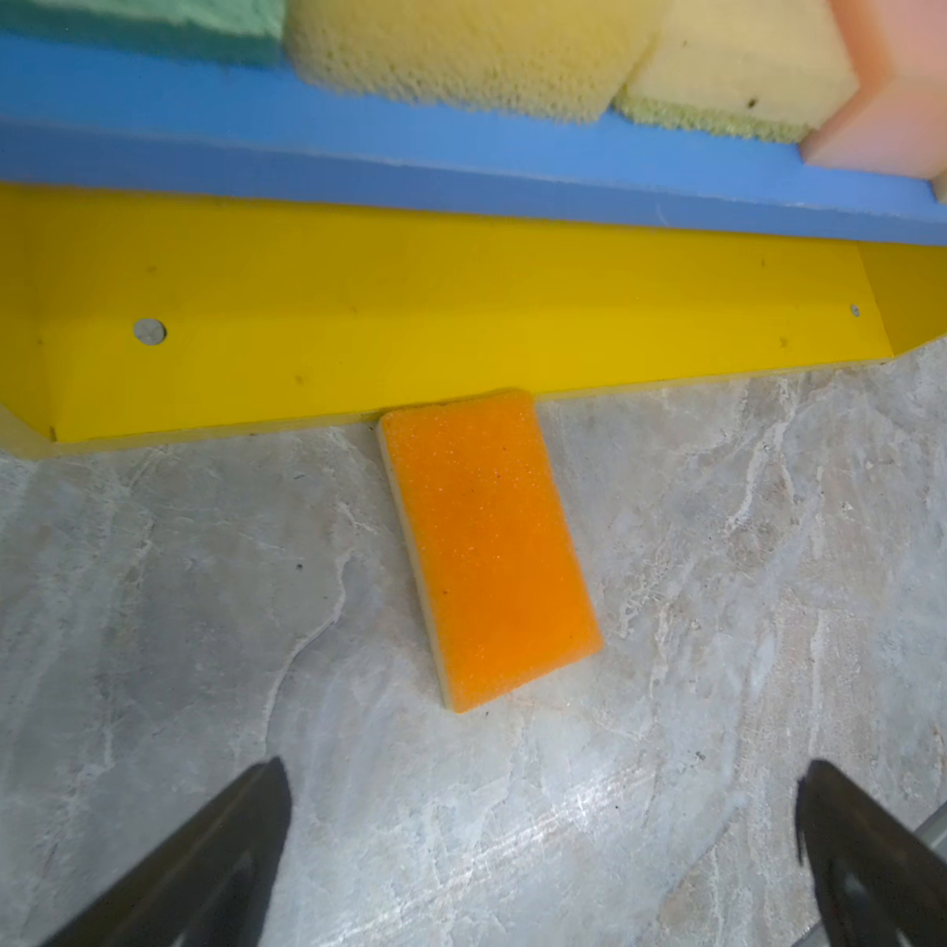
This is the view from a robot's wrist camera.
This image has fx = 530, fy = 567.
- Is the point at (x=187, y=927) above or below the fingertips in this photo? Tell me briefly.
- The point at (x=187, y=927) appears below the fingertips in the photo.
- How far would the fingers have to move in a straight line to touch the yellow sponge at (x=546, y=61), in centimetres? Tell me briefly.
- Around 12.8 cm, I'd say.
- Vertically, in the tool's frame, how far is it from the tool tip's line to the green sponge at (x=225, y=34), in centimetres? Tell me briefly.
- Move 11.0 cm up.
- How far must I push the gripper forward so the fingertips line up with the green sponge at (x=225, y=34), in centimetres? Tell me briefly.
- 4.5 cm more.
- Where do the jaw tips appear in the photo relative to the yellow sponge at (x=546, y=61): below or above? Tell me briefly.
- The jaw tips appear below the yellow sponge at (x=546, y=61) in the photo.
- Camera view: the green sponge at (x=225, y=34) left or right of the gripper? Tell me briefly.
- Left, no doubt.
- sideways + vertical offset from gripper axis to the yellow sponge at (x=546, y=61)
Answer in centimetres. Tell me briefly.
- Go 0.3 cm right and 11.1 cm up.
